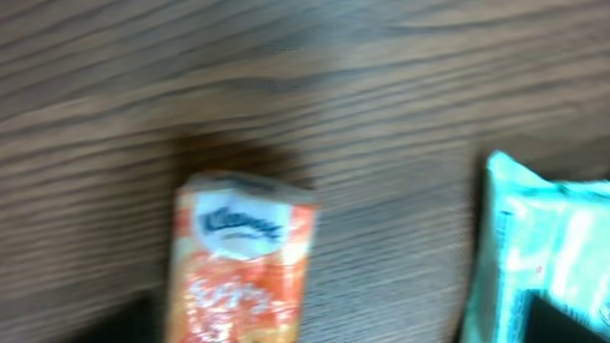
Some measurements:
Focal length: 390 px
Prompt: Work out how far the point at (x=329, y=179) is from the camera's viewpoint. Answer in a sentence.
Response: The camera is 6.8 in from the point at (x=329, y=179).

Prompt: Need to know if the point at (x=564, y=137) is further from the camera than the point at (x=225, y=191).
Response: yep

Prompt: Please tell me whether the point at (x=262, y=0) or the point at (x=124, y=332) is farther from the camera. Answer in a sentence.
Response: That would be the point at (x=262, y=0).

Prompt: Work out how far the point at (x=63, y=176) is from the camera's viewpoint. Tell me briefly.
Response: Roughly 6.6 in from the viewpoint.

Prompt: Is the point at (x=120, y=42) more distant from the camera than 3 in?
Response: yep

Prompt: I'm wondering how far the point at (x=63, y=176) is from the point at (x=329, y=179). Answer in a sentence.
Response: I get 4.3 in.

